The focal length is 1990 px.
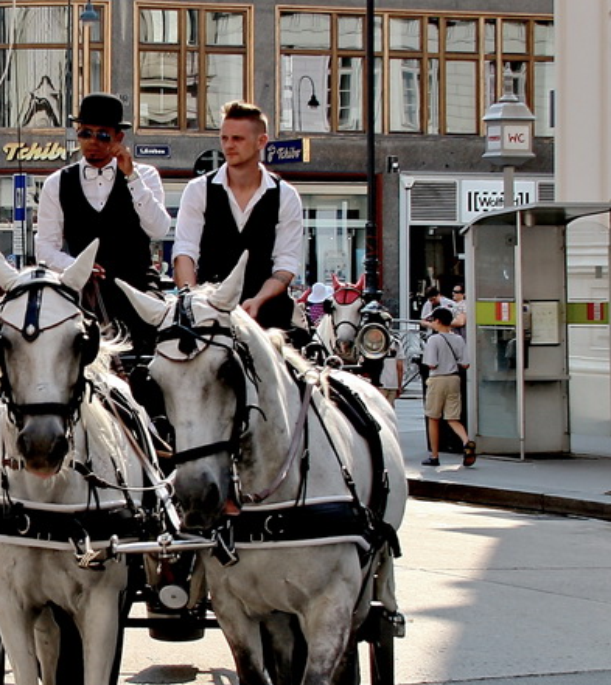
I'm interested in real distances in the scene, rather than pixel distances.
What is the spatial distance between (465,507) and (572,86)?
9.71m

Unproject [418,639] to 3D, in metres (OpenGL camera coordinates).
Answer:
(0.60, -1.57, -10.46)

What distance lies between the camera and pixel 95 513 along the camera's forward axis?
6.40 meters

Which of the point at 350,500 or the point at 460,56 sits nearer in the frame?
the point at 350,500

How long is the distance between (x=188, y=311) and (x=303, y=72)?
42989mm

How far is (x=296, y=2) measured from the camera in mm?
48402

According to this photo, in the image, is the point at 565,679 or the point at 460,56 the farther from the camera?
the point at 460,56

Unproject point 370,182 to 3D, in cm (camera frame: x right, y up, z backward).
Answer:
(128, 314, -3943)

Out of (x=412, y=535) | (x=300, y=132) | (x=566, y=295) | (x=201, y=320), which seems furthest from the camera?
(x=300, y=132)

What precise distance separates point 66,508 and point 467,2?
44180 millimetres

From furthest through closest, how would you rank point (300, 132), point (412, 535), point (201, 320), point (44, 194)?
point (300, 132)
point (412, 535)
point (44, 194)
point (201, 320)

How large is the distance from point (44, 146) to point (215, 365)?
139 ft

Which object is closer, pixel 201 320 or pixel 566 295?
pixel 201 320

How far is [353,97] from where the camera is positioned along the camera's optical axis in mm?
48697

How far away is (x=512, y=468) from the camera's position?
817 inches

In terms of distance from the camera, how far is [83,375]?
616 centimetres

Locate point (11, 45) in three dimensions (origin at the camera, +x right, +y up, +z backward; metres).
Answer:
(-6.98, 7.03, -47.77)

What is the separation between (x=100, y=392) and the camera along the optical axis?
6681 mm

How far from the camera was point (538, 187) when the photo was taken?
4838 cm

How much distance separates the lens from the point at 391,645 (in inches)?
306

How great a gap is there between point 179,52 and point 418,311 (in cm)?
848

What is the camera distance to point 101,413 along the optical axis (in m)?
6.72

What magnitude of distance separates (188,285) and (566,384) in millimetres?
14874
